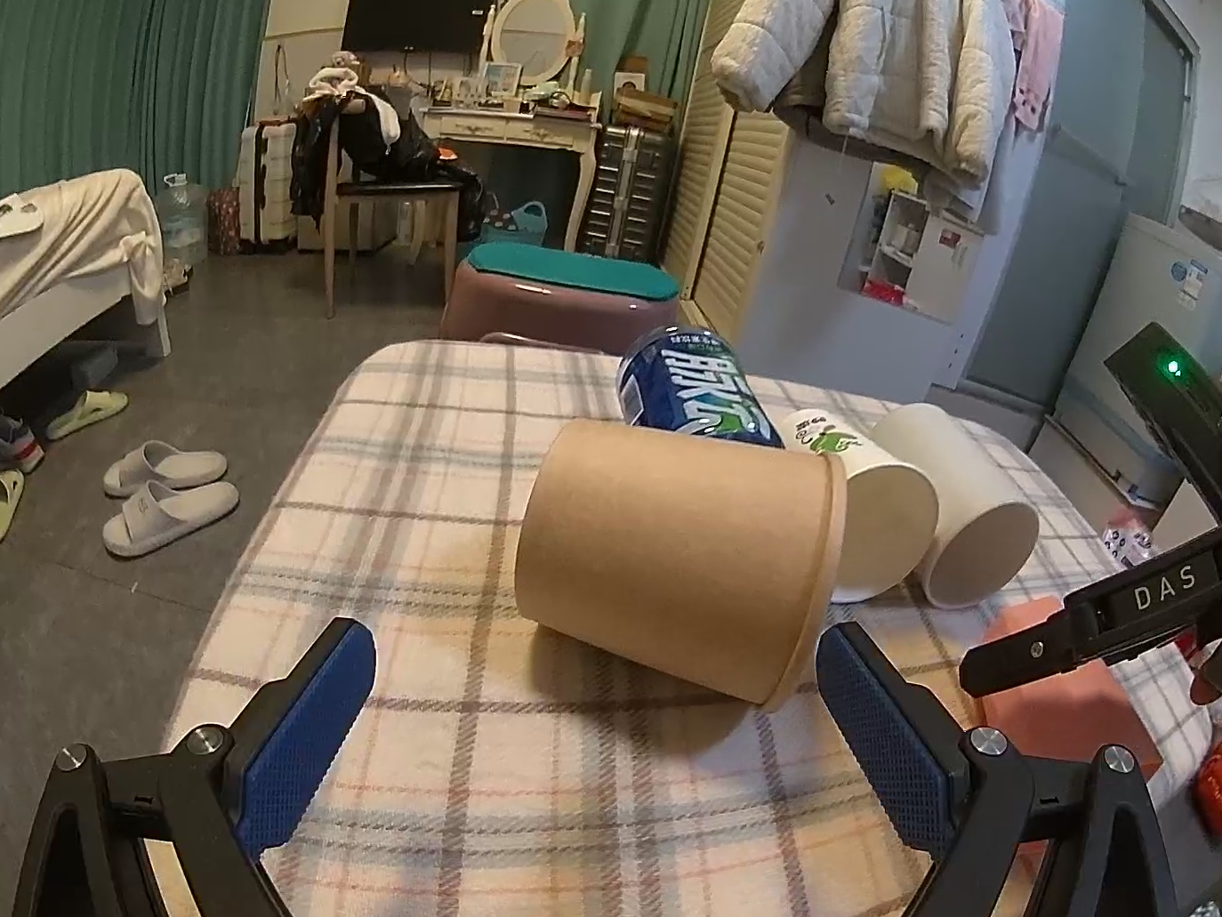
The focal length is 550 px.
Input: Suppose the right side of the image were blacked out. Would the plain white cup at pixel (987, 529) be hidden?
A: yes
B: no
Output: A
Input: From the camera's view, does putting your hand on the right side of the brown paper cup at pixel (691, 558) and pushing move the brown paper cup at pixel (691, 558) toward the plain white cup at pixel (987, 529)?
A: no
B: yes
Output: A
